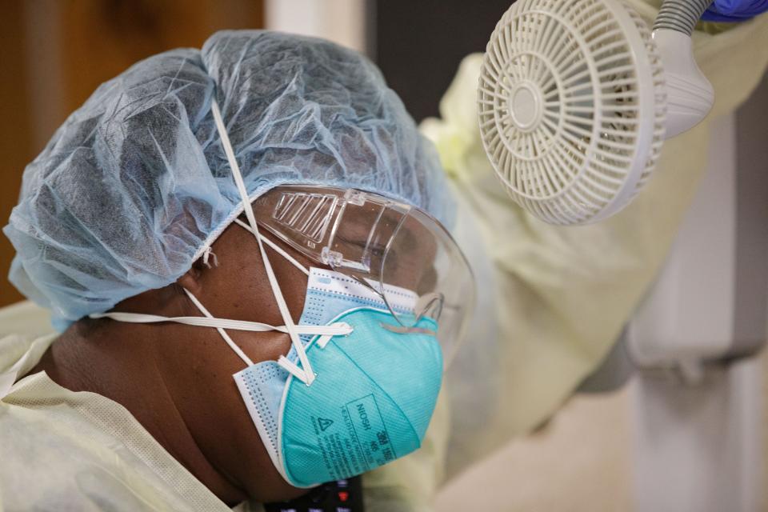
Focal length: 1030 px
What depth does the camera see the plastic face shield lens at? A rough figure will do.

66 cm

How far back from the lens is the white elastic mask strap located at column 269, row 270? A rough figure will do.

65 cm

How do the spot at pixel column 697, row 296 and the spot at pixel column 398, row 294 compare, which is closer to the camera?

the spot at pixel column 398, row 294

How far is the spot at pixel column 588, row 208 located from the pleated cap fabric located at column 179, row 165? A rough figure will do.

26 cm

